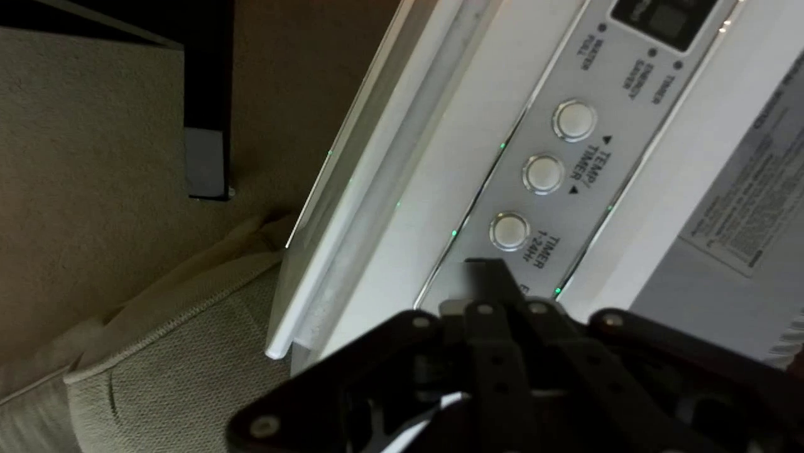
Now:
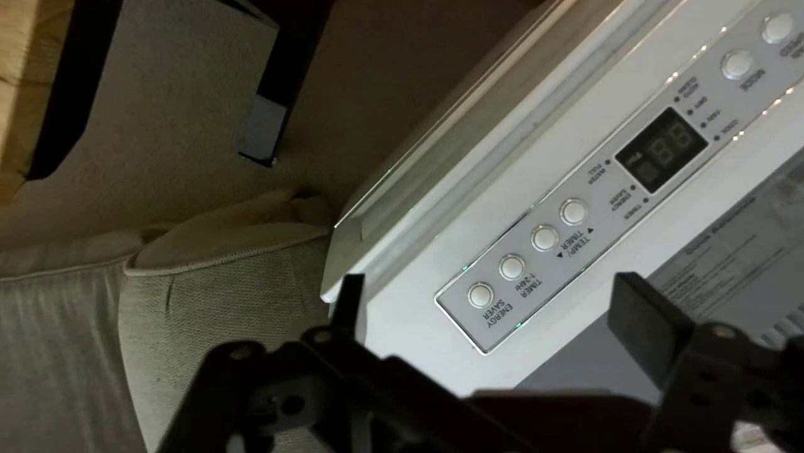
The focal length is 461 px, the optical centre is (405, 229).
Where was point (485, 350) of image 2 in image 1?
hidden
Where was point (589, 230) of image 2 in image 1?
[606, 139]
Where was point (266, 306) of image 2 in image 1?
[232, 370]
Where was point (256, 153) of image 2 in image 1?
[207, 191]
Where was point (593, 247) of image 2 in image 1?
[620, 162]
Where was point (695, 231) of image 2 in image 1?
[770, 86]
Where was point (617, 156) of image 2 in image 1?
[613, 12]
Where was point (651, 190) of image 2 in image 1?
[681, 47]
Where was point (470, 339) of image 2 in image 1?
hidden
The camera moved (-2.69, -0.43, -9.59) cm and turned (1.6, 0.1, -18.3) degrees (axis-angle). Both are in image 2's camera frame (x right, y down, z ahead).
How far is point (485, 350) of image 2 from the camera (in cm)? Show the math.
Match in image 1: hidden, so can't triangulate
Depth ~ 28.4 cm
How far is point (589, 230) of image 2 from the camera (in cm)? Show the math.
Match in image 1: (606, 139)
Lens distortion: small
With the camera's turn undone = (606, 139) rotated by (-1.6, -0.1, 18.3) degrees = (620, 219)
Shift in x = 620 - 589 = 31 px
Pixels from centre = 620 - 405 = 215 px
Depth = (focal length * move right - pixels from centre * move ahead) / shift = (461 * (-2.69) - 215 * (-9.59)) / 31 = (-1240.09 - (-2061.85)) / 31 = 821.76 / 31 = 26.5 cm
